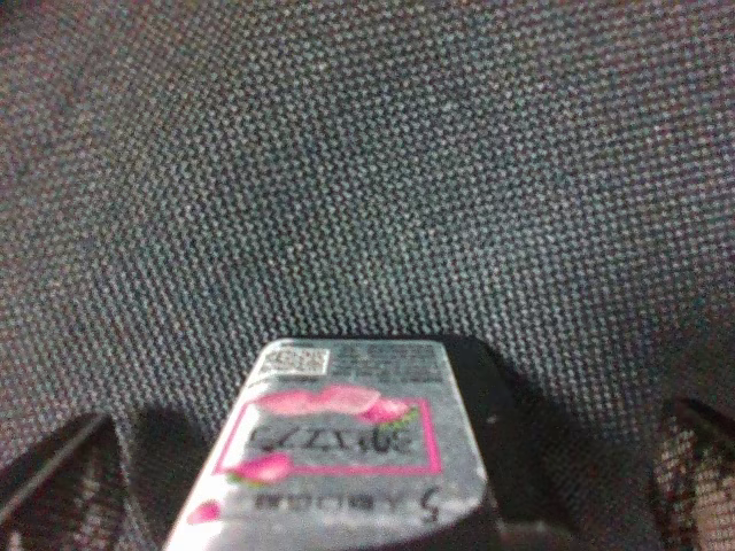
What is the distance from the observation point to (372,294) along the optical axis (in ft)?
0.427

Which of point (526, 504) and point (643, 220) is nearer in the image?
point (526, 504)

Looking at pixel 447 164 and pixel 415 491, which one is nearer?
pixel 415 491

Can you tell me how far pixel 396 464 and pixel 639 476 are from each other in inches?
3.17

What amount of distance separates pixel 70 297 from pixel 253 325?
34 millimetres

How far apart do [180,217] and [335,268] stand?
0.029m

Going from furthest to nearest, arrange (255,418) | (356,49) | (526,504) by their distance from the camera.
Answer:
(356,49)
(255,418)
(526,504)

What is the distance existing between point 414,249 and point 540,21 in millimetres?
45

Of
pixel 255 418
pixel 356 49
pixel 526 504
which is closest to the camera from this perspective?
pixel 526 504

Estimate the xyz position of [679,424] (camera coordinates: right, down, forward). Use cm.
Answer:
(4.7, 2.2, 10.8)

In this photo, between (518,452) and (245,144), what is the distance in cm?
7.3

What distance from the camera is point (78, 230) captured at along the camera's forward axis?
0.417ft

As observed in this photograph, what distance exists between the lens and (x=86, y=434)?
0.100 metres

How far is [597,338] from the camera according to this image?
132 millimetres

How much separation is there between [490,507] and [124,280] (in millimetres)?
86

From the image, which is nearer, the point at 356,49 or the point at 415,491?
the point at 415,491

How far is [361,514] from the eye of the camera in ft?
0.221

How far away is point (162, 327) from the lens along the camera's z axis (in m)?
0.131

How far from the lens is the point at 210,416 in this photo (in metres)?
0.135

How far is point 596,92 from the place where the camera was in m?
0.123

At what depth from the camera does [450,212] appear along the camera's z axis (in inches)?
5.00

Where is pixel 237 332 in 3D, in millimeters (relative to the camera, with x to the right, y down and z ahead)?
(-25, 10, 132)

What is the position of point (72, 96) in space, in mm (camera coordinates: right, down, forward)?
(-52, -31, 123)
